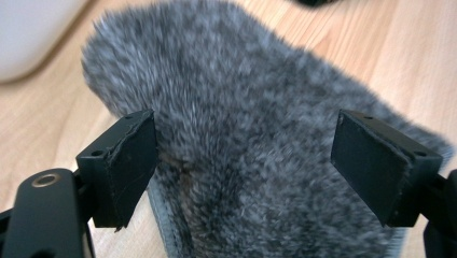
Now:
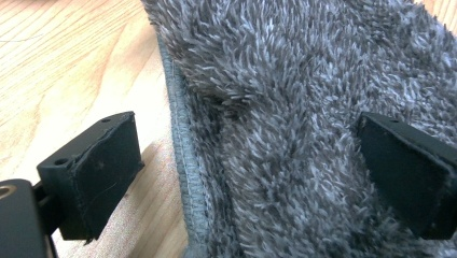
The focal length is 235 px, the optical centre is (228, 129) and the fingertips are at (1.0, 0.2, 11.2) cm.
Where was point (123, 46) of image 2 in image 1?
[73, 118]
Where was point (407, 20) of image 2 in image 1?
[301, 65]
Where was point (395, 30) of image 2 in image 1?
[294, 73]
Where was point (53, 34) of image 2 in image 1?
[22, 114]
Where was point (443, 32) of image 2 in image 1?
[328, 69]
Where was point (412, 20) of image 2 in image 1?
[304, 65]
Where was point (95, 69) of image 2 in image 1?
[52, 139]
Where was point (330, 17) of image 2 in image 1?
[242, 77]
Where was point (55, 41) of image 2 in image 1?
[23, 119]
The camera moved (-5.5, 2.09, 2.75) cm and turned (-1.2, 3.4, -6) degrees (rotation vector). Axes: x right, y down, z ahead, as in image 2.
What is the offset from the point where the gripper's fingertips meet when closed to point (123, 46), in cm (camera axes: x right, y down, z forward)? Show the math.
Same point in image 1: (73, 118)
Lens distortion: small
Without the rotation = (73, 118) rotated by (1.2, -3.4, 6) degrees = (54, 95)
Disparity in x = 54 - 123 = -69 px
Pixels from centre = 54 - 228 = -174 px
Depth = (focal length * move right - pixels from centre * move ahead) / disparity = (235 * (-5.5) - (-174) * 2.75) / (-69) = (-1292.5 - (-478.5)) / (-69) = -814 / (-69) = 11.8 cm
Right of the camera = (x - centre x) * depth / focal length = (123 - 228) * 11.8 / 235 = -5.3 cm
Down from the camera = (y - centre y) * depth / focal length = (46 - 129) * 11.8 / 235 = -4.2 cm
From the fingertips = (right, down, depth) - fingertips = (-5.3, -4.2, 11.8) - (1.0, 0.2, 11.2) = (-6.3, -4.4, 0.6) cm
Between the fingers? no
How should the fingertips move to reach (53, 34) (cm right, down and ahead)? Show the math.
Same point in image 1: (22, 114)
Lens distortion: small
Without the rotation = (22, 114) rotated by (1.2, -3.4, 6) degrees = (-1, 85)
Disparity in x = -1 - 53 = -54 px
Pixels from centre = -1 - 228 = -229 px
Depth = (focal length * move right - pixels from centre * move ahead) / disparity = (235 * (-5.5) - (-229) * 2.75) / (-54) = (-1292.5 - (-629.75)) / (-54) = -662.75 / (-54) = 12.3 cm
Right of the camera = (x - centre x) * depth / focal length = (53 - 228) * 12.3 / 235 = -9.2 cm
Down from the camera = (y - centre y) * depth / focal length = (34 - 129) * 12.3 / 235 = -5.0 cm
From the fingertips = (right, down, depth) - fingertips = (-9.2, -5.0, 12.3) - (1.0, 0.2, 11.2) = (-10.2, -5.2, 1.1) cm
Between the fingers? no
